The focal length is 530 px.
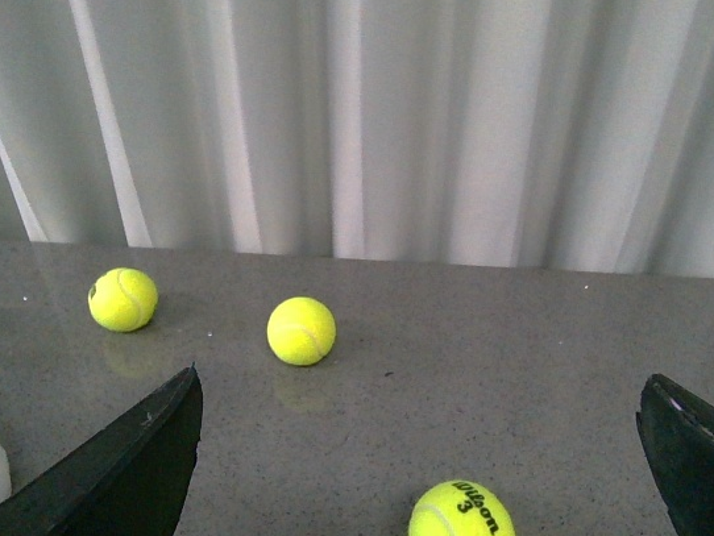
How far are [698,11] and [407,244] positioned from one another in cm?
42.1

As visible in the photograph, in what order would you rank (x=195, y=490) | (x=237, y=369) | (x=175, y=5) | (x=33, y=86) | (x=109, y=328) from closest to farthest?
(x=195, y=490), (x=237, y=369), (x=109, y=328), (x=175, y=5), (x=33, y=86)

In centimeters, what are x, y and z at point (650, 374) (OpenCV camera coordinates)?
(29.6, 10.8, 51.9)

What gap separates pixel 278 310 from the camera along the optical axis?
0.52 meters

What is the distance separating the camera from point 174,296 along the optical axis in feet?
2.09

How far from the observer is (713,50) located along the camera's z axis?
1.879 ft

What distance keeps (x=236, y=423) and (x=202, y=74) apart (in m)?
0.42

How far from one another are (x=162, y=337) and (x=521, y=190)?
0.46m

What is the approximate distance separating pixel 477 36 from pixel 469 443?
0.43m

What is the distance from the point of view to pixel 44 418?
46.7 centimetres

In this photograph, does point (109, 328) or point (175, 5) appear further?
point (175, 5)

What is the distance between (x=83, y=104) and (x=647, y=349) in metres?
0.74

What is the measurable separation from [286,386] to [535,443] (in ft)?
0.76

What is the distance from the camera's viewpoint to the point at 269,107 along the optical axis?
0.63 meters

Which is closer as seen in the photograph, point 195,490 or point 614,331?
point 195,490

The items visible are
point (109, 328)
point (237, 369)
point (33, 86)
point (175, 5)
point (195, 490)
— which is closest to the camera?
point (195, 490)

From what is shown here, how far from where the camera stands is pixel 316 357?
51.2 cm

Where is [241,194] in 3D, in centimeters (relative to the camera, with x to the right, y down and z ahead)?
(-15.2, -9.7, 69.5)

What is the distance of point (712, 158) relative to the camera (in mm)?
645

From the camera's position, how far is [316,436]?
17.68 inches

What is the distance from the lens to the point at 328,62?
60.2cm

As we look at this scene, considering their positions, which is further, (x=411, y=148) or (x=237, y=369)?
(x=411, y=148)

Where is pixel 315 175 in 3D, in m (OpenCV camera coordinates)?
(-0.055, -0.122, 0.697)
